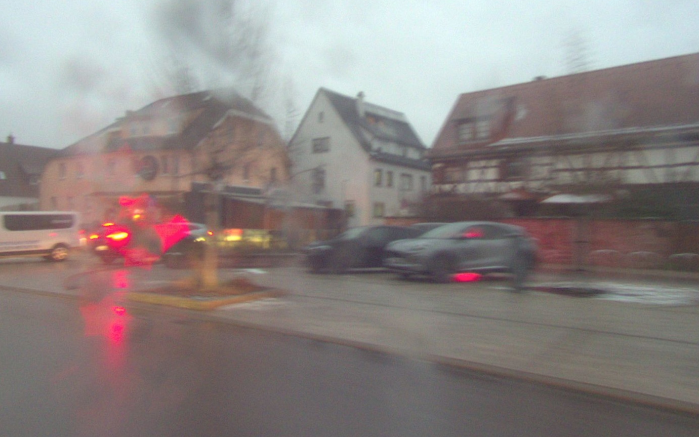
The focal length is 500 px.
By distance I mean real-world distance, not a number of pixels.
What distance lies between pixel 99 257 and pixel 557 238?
17598mm

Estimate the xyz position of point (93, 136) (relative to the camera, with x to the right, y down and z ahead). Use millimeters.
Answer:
(-21252, -6638, 40915)

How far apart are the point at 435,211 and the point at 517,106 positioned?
504 inches

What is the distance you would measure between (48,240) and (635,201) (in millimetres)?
23174

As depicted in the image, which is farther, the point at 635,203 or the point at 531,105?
the point at 531,105

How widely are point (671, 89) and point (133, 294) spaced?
2788cm

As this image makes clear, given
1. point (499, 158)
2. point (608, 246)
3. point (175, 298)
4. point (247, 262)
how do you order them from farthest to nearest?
point (499, 158), point (608, 246), point (247, 262), point (175, 298)

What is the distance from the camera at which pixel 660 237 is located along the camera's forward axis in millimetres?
19420

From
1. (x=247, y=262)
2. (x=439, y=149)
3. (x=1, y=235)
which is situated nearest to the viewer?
(x=247, y=262)

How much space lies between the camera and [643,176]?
2541 cm

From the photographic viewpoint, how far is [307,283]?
12.7 meters

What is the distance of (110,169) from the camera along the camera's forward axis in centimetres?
3682

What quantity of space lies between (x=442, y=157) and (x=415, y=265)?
20776mm

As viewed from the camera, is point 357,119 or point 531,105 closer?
point 531,105

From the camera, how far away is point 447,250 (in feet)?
40.7

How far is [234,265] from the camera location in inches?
631

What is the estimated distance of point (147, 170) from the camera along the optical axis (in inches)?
1365

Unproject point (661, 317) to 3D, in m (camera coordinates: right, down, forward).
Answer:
(4.82, 1.49, 8.09)

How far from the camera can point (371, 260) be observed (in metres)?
12.9

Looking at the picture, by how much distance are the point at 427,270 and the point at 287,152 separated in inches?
295

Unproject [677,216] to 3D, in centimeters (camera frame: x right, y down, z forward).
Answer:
(1307, -7, 2082)

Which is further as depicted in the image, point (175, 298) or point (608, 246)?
point (608, 246)

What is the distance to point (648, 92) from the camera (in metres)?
27.5
